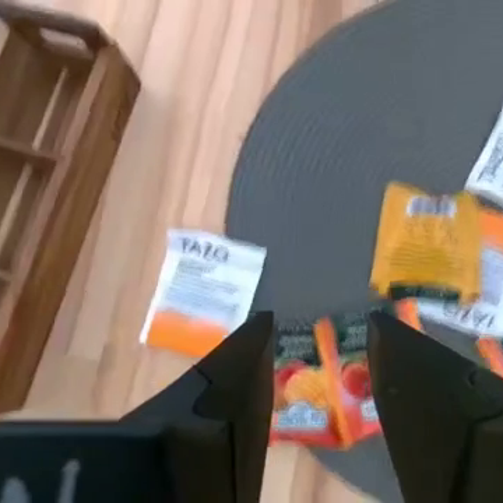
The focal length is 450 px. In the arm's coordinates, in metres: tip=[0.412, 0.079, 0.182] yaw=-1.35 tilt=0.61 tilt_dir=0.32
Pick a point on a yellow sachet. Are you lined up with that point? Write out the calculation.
Yellow sachet: at (425, 266)
Where the gripper would land if lowered straight down: (318, 360)
Error right in the picture: about 0.068 m
Error up in the picture: about 0.057 m
Picture right, in the arm's axes = (cos(yaw), sin(yaw)) = (cos(-1.35), sin(-1.35)) = (0.219, -0.976)
Picture up, in the arm's axes = (-sin(yaw), cos(yaw)) = (0.976, 0.219)
Move = error right * picture right + error up * picture up = 0.068 * (0.219, -0.976) + 0.057 * (0.976, 0.219) = (0.071, -0.054) m
Target = tip + move = (0.412, 0.079) + (0.071, -0.054) = (0.483, 0.025) m
Distance to move = sqrt(0.071^2 + (-0.054)^2) = 0.089 m
Lined up (within 0.02 m)? 0.089 >= 0.02, so no
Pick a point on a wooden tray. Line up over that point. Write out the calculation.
Wooden tray: at (13, 197)
Where the gripper would land if lowered straight down: (318, 360)
Error right in the picture: about -0.207 m
Error up in the picture: about 0.108 m
Picture right, in the arm's axes = (cos(yaw), sin(yaw)) = (cos(-1.35), sin(-1.35)) = (0.219, -0.976)
Picture up, in the arm's axes = (-sin(yaw), cos(yaw)) = (0.976, 0.219)
Move = error right * picture right + error up * picture up = -0.207 * (0.219, -0.976) + 0.108 * (0.976, 0.219) = (0.060, 0.226) m
Target = tip + move = (0.412, 0.079) + (0.060, 0.226) = (0.472, 0.305) m
Distance to move = sqrt(0.060^2 + 0.226^2) = 0.234 m
Lined up before the move (within 0.02 m)? 0.234 >= 0.02, so no
